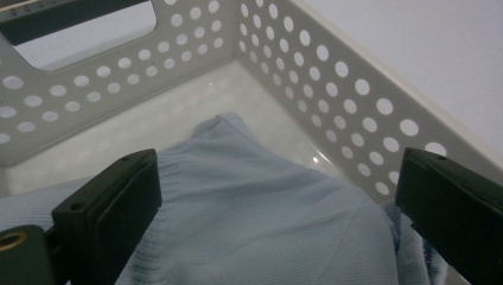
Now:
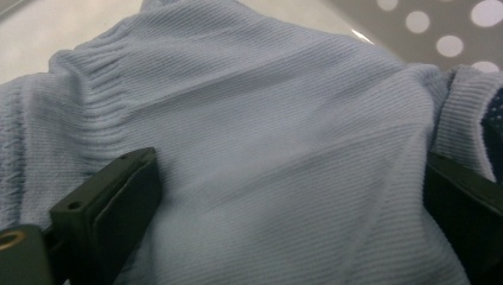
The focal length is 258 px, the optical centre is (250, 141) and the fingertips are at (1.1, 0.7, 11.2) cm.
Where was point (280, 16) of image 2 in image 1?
[282, 155]
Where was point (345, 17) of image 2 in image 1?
[330, 158]
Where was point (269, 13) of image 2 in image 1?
[276, 153]
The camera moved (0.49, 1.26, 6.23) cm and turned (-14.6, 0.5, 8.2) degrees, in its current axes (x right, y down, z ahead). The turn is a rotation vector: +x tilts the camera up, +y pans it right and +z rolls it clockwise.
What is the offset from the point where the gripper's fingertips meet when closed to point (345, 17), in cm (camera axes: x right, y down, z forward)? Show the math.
Same point in image 1: (330, 158)
Lens distortion: small
With the camera's turn undone = (330, 158) rotated by (14.6, -0.5, -8.2) degrees = (326, 80)
Parallax in y = 80 - 17 = 63 px
Pixels from centre = 80 - 141 = -61 px
Depth = (focal length × move down - pixels from centre × move ahead) / parallax = (258 × 1.26 - (-61) × 6.23) / 63 = (325.08 - (-380.03)) / 63 = 705.11 / 63 = 11.2 cm
Right of the camera = (x - centre x) × depth / focal length = (345 - 250) × 11.2 / 258 = 4.1 cm
Down from the camera = (y - centre y) × depth / focal length = (17 - 141) × 11.2 / 258 = -5.4 cm
From the fingertips = (right, down, depth) - fingertips = (4.1, -5.4, 11.2) - (1.1, 0.7, 11.2) = (3.0, -6.1, 0.0) cm
Would closing now pinch that exact spot? no
